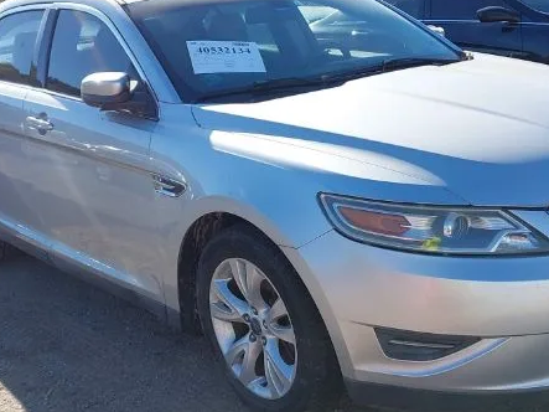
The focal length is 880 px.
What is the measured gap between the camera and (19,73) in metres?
4.84

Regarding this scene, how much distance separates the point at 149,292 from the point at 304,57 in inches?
51.0

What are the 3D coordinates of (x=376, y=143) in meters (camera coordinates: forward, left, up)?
(3.10, -0.36, 0.22)

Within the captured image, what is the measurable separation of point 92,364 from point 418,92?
200 centimetres

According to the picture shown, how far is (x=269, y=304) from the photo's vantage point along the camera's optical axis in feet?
11.0

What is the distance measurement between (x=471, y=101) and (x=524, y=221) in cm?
85

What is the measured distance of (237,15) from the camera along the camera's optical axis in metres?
4.20

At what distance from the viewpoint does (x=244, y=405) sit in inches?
141

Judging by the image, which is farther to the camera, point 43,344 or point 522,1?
point 522,1

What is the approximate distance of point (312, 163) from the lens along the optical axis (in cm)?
310

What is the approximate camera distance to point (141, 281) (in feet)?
13.1

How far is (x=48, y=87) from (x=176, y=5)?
0.83 meters

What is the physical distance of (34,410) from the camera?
3.88 metres

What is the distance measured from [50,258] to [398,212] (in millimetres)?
2498

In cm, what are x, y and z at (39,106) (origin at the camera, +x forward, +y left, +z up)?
(450, 118, 50)

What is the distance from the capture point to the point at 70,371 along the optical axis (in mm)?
4198

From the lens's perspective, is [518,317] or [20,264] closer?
[518,317]

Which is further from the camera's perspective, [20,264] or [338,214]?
[20,264]

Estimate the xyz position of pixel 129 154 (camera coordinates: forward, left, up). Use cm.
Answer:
(382, 62, 22)

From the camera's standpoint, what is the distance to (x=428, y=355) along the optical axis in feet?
9.47

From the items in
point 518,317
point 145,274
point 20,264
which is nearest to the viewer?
point 518,317

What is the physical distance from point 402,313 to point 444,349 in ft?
0.63

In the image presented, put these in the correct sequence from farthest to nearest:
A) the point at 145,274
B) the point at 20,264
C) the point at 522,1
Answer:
the point at 522,1 > the point at 20,264 > the point at 145,274
